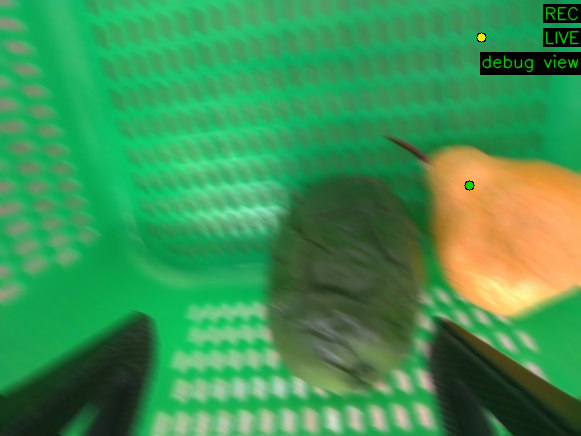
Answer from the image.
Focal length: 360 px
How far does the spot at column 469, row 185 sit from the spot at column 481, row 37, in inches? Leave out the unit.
2.2
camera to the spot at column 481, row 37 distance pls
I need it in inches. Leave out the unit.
5.1
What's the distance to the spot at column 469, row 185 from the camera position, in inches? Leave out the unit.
4.6
